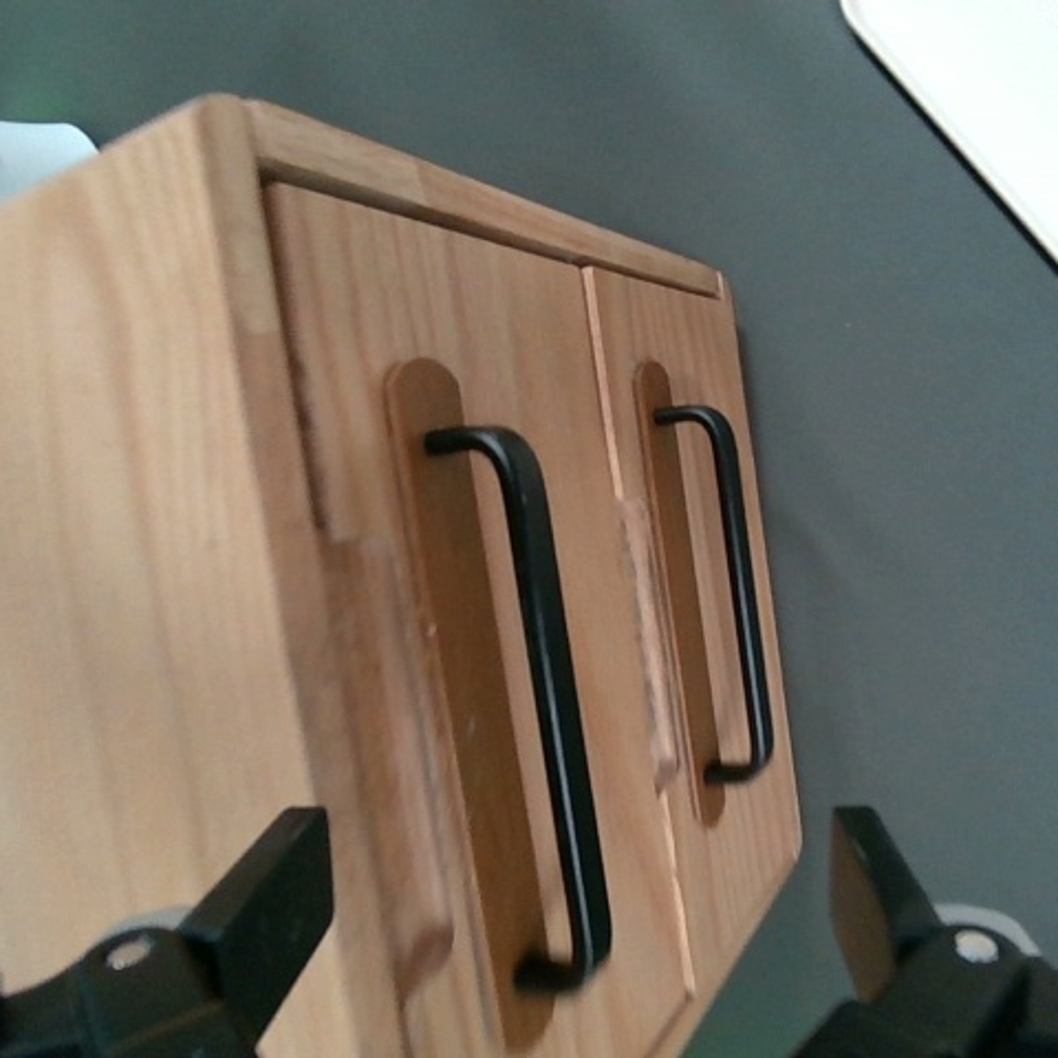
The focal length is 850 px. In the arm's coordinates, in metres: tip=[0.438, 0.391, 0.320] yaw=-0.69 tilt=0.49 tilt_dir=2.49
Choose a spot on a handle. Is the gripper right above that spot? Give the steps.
Handle: pixel (510, 452)
Spot straight below the gripper: (910, 541)
Offset right in the picture ≈ -0.056 m
Offset up in the picture ≈ 0.063 m
Picture right, in the arm's axes = (cos(yaw), sin(yaw)) = (cos(-0.69), sin(-0.69)) = (0.771, -0.637)
Picture up, in the arm's axes = (-sin(yaw), cos(yaw)) = (0.637, 0.771)
Move = offset right · picture right + offset up · picture up = -0.056 · (0.771, -0.637) + 0.063 · (0.637, 0.771) = (-0.003, 0.084) m
Goal = tip + move = (0.438, 0.391) + (-0.003, 0.084) = (0.435, 0.475) m
Distance to move = √((-0.003)² + 0.084²) = 0.084 m
Lined up (within 0.02 m)? 0.084 ≥ 0.02, so no
